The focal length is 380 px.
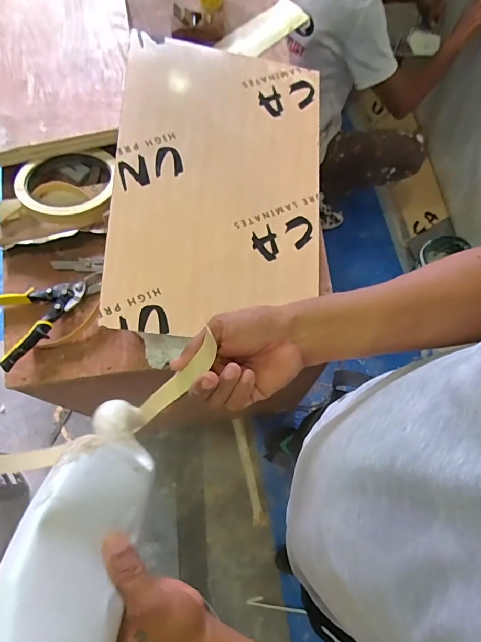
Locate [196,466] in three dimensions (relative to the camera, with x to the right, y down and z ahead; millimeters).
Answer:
(-163, 548, 1318)

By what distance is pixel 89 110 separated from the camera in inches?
32.46

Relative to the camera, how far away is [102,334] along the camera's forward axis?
2.298 feet

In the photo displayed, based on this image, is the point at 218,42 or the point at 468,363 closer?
the point at 468,363

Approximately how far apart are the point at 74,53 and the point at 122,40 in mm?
102

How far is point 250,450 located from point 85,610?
3.753 ft

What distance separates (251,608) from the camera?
3.668 feet

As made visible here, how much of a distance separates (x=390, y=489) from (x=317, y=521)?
0.321 ft

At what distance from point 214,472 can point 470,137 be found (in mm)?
1392

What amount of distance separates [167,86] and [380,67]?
0.79 metres

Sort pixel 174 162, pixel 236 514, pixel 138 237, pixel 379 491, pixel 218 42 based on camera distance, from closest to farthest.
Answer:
1. pixel 379 491
2. pixel 138 237
3. pixel 174 162
4. pixel 218 42
5. pixel 236 514

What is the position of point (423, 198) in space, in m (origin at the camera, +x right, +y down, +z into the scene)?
(0.732, -0.448, 1.693)

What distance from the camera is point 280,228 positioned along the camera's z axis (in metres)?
0.74

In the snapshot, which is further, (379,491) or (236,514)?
(236,514)

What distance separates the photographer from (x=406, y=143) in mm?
1422

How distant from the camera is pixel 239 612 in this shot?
1.11 metres

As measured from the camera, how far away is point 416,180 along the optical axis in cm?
167.5

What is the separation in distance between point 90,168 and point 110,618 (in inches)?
31.62

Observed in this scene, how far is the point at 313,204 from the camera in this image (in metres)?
0.77

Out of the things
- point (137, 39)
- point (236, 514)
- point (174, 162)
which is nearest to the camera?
point (174, 162)

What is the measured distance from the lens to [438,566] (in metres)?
0.20

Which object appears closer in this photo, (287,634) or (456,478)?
(456,478)

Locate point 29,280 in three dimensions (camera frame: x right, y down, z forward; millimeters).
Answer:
(-391, -59, 734)
